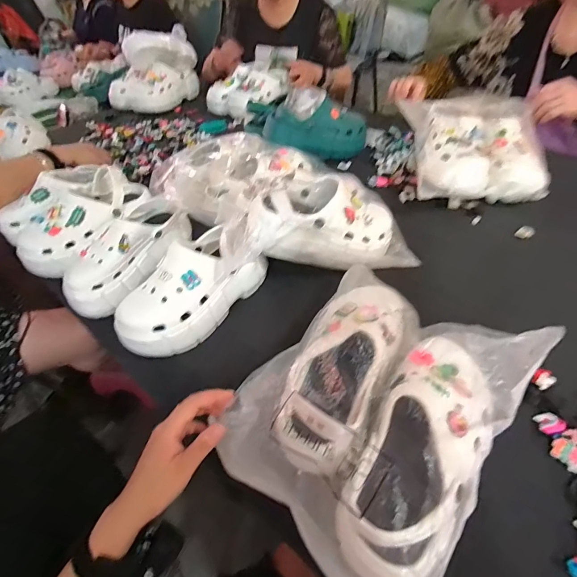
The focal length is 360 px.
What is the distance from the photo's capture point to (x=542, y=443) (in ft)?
1.308

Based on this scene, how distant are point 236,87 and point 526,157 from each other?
0.860 m

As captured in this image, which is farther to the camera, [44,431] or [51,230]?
[44,431]

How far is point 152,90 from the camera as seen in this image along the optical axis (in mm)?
1205

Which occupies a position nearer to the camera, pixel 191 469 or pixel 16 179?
pixel 191 469

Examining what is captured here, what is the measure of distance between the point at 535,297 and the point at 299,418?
490mm

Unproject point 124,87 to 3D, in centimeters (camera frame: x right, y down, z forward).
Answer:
(-56.6, -69.2, 123.3)

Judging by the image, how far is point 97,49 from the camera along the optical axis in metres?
1.827

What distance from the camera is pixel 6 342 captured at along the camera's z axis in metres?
0.798

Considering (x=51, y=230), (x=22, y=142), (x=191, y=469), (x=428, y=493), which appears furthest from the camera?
(x=22, y=142)

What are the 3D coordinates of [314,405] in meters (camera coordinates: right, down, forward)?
(0.025, 0.111, 0.341)

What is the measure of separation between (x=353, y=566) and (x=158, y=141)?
1106 millimetres

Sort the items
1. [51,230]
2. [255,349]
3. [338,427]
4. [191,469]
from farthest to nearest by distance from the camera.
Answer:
[51,230], [255,349], [191,469], [338,427]

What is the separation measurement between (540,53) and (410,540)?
1.185 m

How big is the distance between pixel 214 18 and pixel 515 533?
2542 mm

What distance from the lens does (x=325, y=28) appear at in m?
1.254

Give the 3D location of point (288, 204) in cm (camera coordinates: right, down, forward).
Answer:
(0.0, -12.1, 51.7)

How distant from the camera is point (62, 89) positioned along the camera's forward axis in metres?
1.829

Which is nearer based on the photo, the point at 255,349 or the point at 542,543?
the point at 542,543

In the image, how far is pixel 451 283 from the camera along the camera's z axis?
1.967 ft

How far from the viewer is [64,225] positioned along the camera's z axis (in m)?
0.639

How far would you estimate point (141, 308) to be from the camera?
1.611 feet

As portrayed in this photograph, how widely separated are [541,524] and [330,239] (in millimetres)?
410
